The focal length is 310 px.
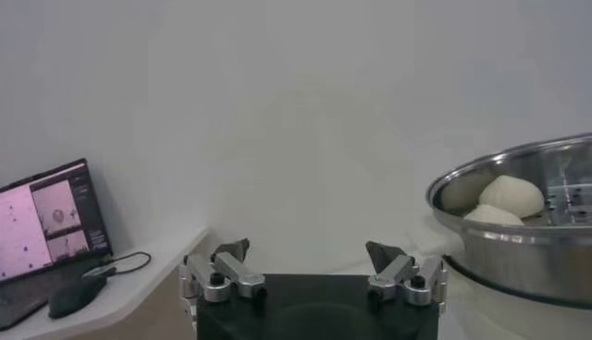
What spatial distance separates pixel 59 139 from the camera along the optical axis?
767mm

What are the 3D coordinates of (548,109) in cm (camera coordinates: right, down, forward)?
(52.6, -12.9, 63.1)

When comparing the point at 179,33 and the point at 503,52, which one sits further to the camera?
the point at 179,33

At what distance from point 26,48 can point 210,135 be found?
0.505 meters

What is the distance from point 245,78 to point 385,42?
0.317 metres

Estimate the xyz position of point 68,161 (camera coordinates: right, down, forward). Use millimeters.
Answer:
(-587, -26, 774)

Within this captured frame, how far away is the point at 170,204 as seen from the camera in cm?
76.3

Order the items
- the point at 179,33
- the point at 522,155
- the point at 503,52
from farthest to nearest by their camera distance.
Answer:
the point at 179,33 > the point at 503,52 > the point at 522,155

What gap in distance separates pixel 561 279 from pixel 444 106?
0.473 metres

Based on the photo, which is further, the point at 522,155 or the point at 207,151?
the point at 207,151

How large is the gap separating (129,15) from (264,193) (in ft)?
1.704

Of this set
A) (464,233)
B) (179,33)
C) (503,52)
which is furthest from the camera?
(179,33)

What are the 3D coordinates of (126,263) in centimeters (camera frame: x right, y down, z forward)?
(-36.8, 19.9, 64.9)

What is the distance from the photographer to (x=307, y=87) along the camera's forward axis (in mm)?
684

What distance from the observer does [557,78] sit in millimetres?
619

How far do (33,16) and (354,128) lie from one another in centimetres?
81.1

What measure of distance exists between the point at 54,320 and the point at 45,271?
0.407 meters

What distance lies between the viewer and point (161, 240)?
0.754 metres

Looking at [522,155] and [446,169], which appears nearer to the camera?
[522,155]

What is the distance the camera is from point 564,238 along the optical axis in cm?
24.6

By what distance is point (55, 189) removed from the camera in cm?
76.3

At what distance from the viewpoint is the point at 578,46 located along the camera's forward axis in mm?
603

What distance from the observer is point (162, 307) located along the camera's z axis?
81.5 cm
